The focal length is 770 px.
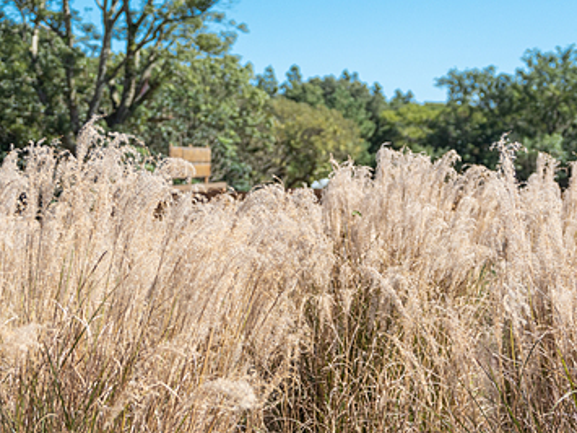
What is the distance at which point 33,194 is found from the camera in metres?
2.34

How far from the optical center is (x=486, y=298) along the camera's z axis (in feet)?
9.92

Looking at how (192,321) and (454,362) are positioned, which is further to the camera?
(454,362)

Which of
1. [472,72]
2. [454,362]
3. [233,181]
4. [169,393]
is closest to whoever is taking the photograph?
[169,393]

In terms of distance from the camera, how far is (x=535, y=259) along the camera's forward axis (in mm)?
1937

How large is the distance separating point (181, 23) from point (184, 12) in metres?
0.29

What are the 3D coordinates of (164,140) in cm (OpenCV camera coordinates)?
(-283, -174, 1710)

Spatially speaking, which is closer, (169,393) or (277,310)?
(169,393)

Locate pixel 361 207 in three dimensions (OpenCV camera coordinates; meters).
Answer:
(0.32, -0.05, 3.44)

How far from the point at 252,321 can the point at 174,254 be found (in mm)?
558

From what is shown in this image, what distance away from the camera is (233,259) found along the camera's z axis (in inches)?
76.2

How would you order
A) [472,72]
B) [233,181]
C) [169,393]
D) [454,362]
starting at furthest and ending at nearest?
[472,72] > [233,181] > [454,362] > [169,393]

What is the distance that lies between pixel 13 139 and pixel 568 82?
23618 mm

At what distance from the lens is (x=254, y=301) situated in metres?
2.30

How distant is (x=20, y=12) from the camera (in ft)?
51.5

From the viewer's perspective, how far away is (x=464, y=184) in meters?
4.63

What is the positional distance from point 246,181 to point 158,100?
301cm

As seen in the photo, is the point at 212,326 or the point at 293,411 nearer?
the point at 212,326

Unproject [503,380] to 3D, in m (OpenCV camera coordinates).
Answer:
(0.50, 0.38, 1.90)

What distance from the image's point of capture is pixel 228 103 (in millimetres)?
17212

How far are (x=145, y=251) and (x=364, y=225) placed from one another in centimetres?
147

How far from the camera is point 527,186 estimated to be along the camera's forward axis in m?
4.02

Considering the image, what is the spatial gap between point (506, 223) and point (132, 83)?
14397 mm
